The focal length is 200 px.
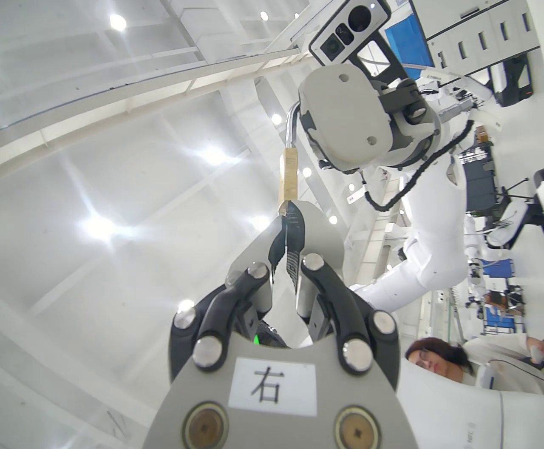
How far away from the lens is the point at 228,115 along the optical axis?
4.311m

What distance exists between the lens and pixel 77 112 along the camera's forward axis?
245.1cm

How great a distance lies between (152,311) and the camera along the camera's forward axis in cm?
300.8

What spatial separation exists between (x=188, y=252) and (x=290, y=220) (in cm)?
384.7

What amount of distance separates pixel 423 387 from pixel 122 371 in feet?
12.667

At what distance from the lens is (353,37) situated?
0.159 meters

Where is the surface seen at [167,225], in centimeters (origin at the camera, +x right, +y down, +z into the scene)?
(-188.6, 19.3, 341.4)

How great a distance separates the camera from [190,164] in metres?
3.776

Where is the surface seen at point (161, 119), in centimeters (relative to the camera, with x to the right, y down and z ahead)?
(-209.7, -168.7, 353.5)

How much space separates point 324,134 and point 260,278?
7.2cm

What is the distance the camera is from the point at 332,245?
98mm

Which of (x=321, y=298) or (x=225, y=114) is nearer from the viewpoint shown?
(x=321, y=298)

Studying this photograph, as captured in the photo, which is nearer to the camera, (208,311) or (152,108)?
(208,311)

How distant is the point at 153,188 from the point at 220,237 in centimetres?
144.6

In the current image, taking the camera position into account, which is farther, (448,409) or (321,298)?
(448,409)

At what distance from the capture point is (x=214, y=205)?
3926mm

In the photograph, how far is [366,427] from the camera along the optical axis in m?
0.043
